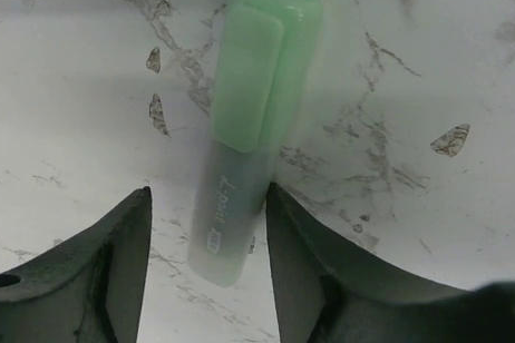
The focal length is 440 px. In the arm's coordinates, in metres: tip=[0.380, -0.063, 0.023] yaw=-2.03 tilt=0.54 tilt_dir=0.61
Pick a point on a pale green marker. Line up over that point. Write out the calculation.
Pale green marker: at (272, 18)
Going straight down, the gripper lands at: (211, 190)
Gap right in the image: about 0.017 m
Gap up in the image: about 0.064 m
Image right, in the arm's axes = (cos(yaw), sin(yaw)) = (cos(-2.03), sin(-2.03)) = (-0.443, -0.896)
Image up, in the arm's axes = (-sin(yaw), cos(yaw)) = (0.896, -0.443)
Move = gap right * image right + gap up * image up = 0.017 * (-0.443, -0.896) + 0.064 * (0.896, -0.443) = (0.050, -0.044) m
New position = tip + move = (0.380, -0.063) + (0.050, -0.044) = (0.430, -0.107) m
Length of the move = sqrt(0.050^2 + (-0.044)^2) = 0.067 m
Already lined up (within 0.02 m)? 0.067 >= 0.02, so no
